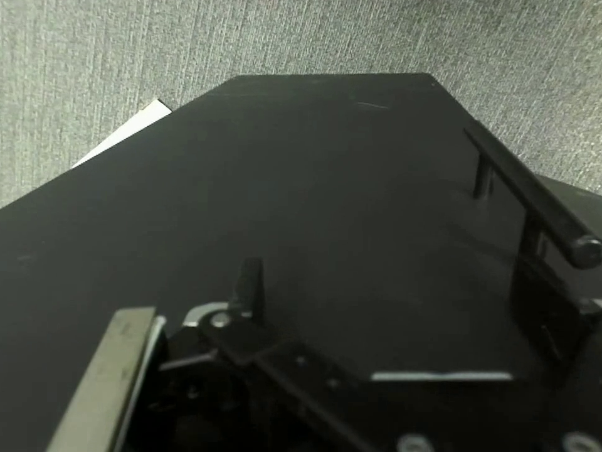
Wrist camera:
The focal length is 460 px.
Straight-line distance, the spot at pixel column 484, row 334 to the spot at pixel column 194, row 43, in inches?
33.5
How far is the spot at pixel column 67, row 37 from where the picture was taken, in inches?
35.4
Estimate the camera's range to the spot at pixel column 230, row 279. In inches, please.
6.7
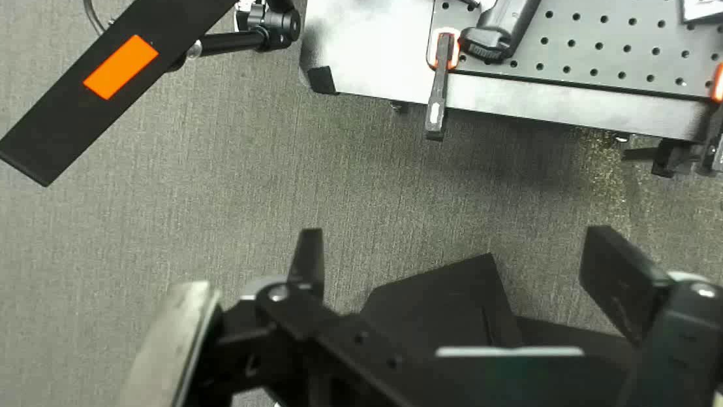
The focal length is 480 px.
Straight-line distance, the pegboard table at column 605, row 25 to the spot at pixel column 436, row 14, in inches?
6.8
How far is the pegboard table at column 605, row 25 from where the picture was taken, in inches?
19.0
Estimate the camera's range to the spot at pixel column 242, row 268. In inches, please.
57.1
